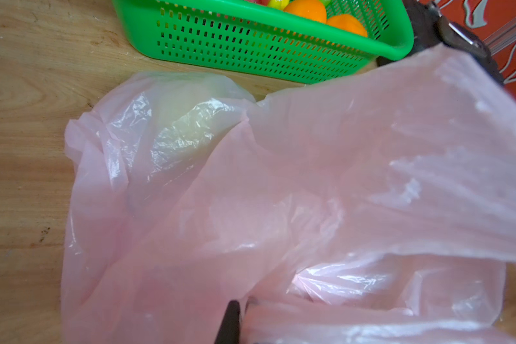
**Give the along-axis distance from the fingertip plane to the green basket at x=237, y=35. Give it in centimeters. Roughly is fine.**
around 20 centimeters

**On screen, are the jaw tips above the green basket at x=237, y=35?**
no

